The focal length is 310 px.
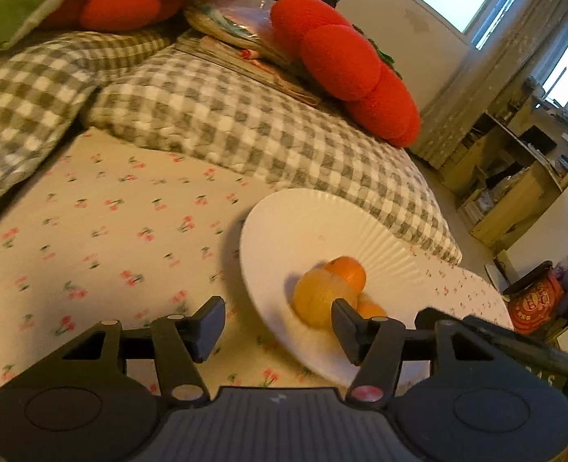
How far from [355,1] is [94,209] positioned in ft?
7.32

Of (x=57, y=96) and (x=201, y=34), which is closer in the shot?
(x=57, y=96)

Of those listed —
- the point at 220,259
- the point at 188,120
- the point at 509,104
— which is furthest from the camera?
the point at 509,104

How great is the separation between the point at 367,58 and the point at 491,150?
7.143ft

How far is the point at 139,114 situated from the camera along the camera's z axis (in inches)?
11.08

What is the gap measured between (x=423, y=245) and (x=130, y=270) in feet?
1.36

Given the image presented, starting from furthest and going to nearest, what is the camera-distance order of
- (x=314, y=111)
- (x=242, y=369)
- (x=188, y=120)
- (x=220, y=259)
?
(x=314, y=111) > (x=188, y=120) > (x=220, y=259) > (x=242, y=369)

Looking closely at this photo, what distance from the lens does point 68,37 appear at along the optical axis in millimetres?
259

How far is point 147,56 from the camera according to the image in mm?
410

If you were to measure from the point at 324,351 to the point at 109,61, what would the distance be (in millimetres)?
422

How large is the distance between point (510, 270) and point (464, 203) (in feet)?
1.91

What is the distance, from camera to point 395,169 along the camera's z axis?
0.44 meters

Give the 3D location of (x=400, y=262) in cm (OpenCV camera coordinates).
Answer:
(13.1, 3.5, 32.5)

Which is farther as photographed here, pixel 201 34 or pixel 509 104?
pixel 509 104

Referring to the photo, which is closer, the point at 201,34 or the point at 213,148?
the point at 213,148

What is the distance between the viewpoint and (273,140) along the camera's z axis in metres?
0.34

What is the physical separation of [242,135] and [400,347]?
297 millimetres

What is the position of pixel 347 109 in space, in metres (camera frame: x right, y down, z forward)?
(0.106, -0.202, 0.474)

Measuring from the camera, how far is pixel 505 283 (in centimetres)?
150.7

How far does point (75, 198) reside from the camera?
223 mm

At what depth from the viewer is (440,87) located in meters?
1.98

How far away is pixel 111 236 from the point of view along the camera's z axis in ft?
0.73

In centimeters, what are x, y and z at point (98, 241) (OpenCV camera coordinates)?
(-14.8, 0.8, 21.2)
